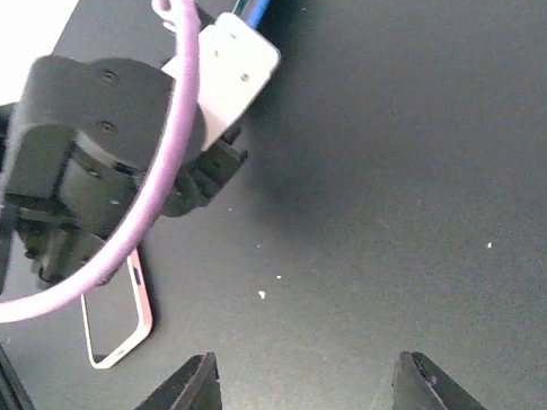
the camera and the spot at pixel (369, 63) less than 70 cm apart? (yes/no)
Yes
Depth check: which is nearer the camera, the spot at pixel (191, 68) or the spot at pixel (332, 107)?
The spot at pixel (191, 68)
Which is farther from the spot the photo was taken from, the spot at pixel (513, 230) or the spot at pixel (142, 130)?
The spot at pixel (513, 230)
